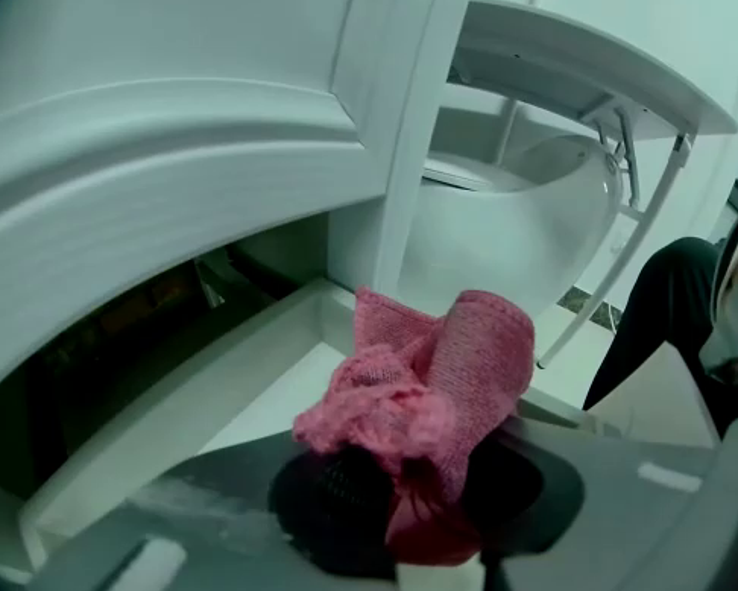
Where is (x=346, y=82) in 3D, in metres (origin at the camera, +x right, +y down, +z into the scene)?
(-0.012, -0.085, 0.073)

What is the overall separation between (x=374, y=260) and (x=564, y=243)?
1.519 feet

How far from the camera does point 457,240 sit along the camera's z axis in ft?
1.445

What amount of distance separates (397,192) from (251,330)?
0.128 meters

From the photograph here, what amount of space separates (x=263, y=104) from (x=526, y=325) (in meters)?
0.116

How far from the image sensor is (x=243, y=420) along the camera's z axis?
0.146 m

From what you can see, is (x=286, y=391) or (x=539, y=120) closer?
(x=286, y=391)

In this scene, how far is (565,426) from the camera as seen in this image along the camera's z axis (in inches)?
4.07

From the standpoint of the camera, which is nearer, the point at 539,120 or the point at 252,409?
the point at 252,409

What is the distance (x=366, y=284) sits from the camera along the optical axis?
18.3cm

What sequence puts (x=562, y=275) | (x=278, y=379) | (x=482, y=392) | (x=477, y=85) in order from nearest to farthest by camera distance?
(x=482, y=392)
(x=278, y=379)
(x=562, y=275)
(x=477, y=85)

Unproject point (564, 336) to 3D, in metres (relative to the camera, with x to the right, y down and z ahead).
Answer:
(0.514, 0.116, 0.474)

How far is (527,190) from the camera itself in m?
0.345

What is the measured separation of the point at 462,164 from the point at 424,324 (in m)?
0.437

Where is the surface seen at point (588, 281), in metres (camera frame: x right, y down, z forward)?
(0.914, -0.054, 0.698)

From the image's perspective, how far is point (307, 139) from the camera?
7.5 centimetres

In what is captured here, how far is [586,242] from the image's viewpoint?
356mm

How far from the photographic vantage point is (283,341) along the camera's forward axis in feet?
0.530

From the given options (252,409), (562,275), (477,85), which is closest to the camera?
(252,409)

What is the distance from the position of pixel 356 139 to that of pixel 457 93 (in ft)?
3.254

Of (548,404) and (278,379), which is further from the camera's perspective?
(278,379)

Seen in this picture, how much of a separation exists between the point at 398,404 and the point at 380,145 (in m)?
0.120

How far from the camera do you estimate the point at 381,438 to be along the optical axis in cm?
6.7
